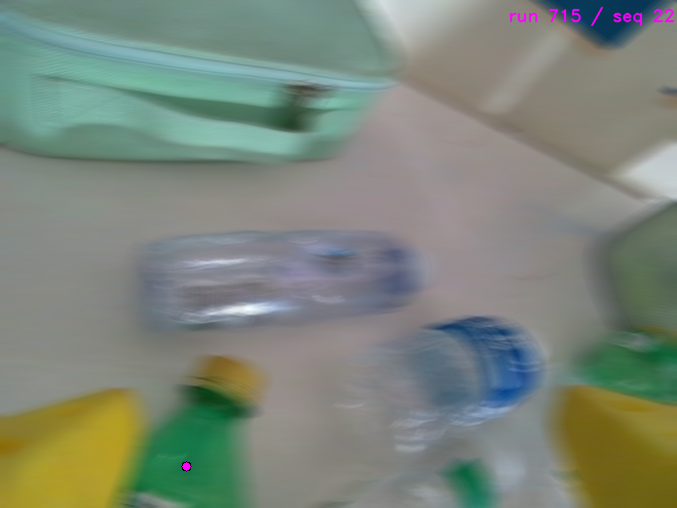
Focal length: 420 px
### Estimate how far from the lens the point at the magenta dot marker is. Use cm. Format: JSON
{"estimate_cm": 15.4}

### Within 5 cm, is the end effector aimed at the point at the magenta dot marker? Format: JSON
{"estimate": false}

